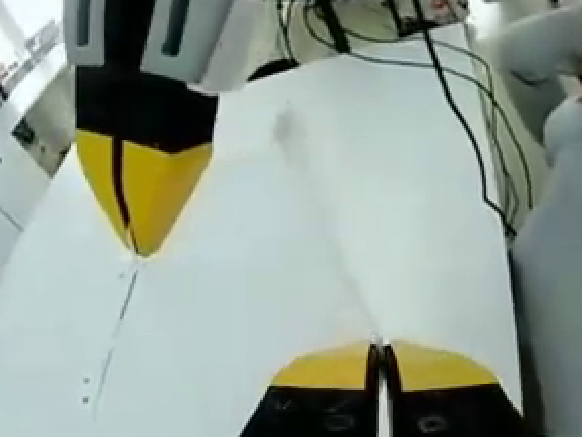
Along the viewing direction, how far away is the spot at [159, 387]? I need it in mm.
542 mm
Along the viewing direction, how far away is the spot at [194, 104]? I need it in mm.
126 mm
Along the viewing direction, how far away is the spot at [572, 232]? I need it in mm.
303 mm
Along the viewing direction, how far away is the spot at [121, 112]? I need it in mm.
131 mm
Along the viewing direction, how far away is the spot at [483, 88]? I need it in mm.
579 mm
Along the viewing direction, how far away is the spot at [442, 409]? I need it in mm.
77 mm
